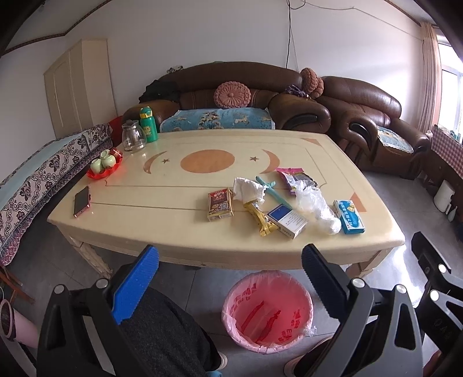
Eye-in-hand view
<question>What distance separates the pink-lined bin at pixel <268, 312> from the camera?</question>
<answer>Roughly 23.8 in from the viewpoint.</answer>
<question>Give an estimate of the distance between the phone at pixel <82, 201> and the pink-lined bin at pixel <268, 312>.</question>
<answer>They're about 33.1 in apart.</answer>
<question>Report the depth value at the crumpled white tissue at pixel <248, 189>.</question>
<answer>Around 17.8 in.</answer>
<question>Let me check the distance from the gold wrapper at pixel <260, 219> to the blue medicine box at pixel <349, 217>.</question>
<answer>roughly 9.4 in</answer>
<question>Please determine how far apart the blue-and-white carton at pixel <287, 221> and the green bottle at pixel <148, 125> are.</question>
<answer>It's about 33.1 in.</answer>
